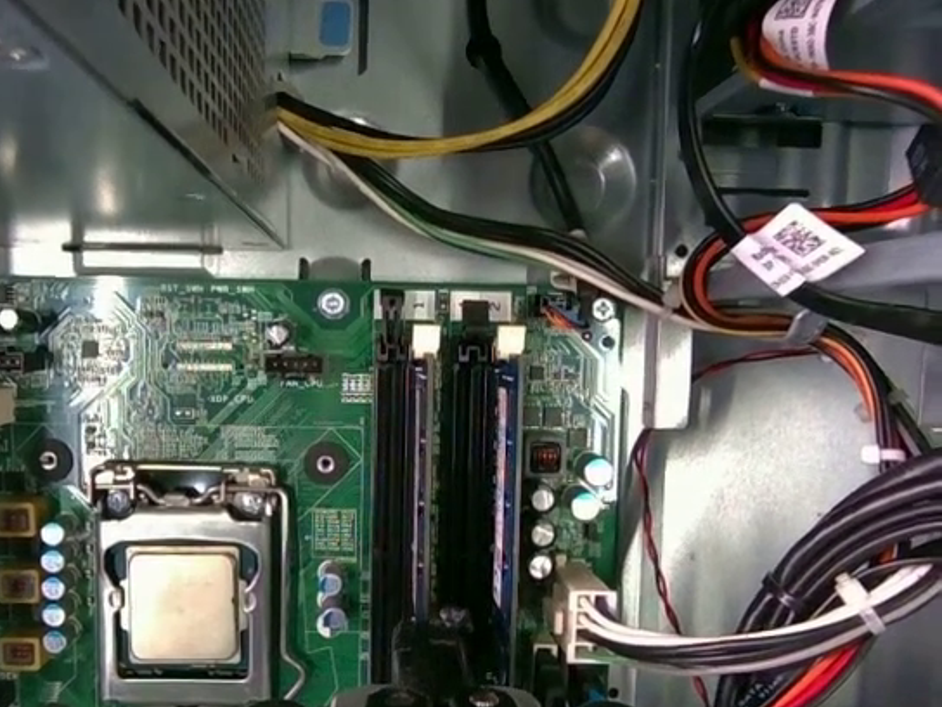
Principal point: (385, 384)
Prompt: With axes x right, y down, z forward, give the vector in cm that goes from the camera to the square silver chip.
Response: (-5.5, 6.3, 18.4)

